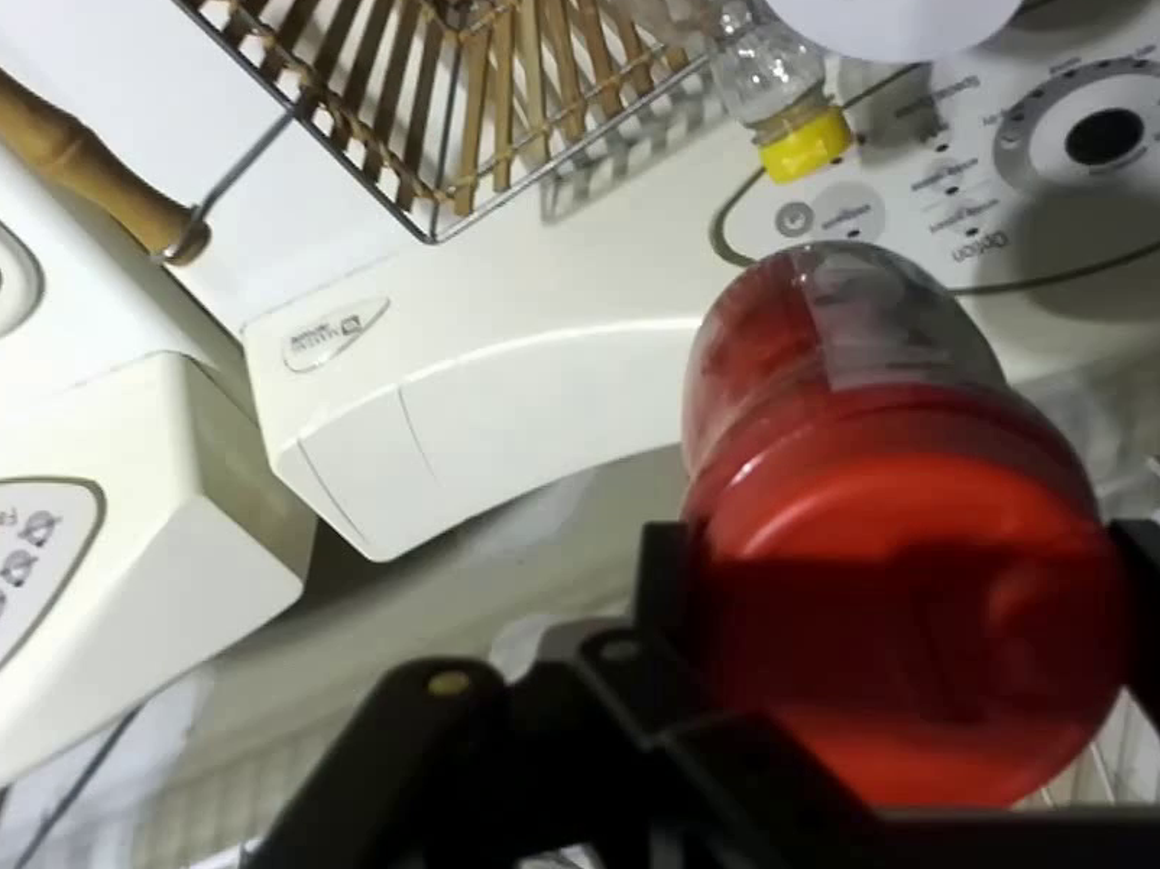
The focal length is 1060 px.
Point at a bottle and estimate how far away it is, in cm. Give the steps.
Pixel: (909, 619)
Opposite edges: (689, 527), (1101, 522)
Size in pixels = √((1101 - 689)² + (527 - 522)²) = 412 px
Actual size ≈ 5.8 cm
Distance from the camera = focal length × actual size / size in pixels = 1060 × 5.8 / 412 = 14.9 cm
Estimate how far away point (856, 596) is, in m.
0.147
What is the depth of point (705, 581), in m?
0.148
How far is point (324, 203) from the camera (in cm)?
53.0
